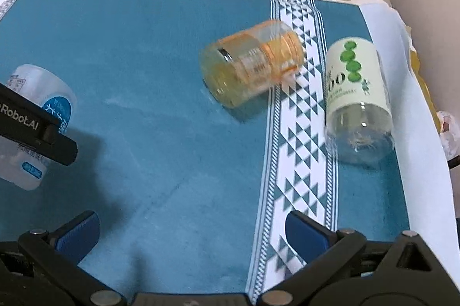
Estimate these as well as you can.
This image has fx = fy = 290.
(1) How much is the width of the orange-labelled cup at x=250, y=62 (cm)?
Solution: 5.6 cm.
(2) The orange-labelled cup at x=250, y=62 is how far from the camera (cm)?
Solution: 22.1 cm.
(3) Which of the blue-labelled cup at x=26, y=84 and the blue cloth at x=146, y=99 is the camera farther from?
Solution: The blue cloth.
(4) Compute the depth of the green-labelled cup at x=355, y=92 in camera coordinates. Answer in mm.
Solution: 206 mm.
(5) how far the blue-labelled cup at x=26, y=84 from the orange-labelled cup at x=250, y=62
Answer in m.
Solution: 0.167 m.
